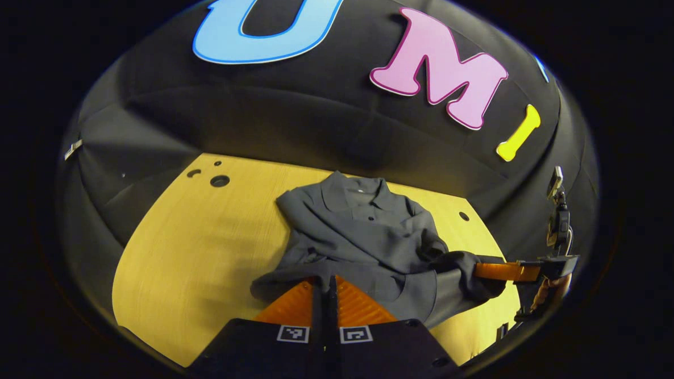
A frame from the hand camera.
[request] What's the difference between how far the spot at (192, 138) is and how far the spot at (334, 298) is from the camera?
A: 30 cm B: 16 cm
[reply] A
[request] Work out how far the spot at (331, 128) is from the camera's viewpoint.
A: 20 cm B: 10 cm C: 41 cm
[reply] C
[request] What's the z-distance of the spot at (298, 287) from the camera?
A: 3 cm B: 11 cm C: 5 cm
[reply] B
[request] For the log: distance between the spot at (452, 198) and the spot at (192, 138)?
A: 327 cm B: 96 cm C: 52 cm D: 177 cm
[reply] B
